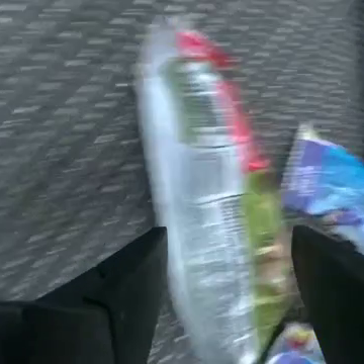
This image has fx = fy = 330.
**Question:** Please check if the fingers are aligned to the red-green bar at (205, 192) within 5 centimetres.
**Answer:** yep

